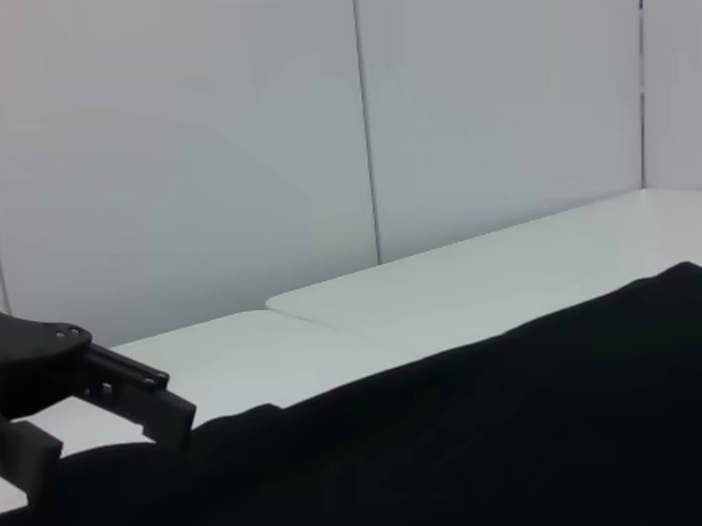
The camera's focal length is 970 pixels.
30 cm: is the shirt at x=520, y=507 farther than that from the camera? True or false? True
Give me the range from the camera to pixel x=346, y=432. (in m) Looks like 0.587 m.
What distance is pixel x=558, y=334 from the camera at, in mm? 731 mm, roughly.
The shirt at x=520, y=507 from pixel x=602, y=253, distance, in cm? Best guess: 55.7 cm.
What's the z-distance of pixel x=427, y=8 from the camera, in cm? Its depth is about 108.3 cm.
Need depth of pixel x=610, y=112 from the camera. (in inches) Roughly 49.3 in from the viewpoint.
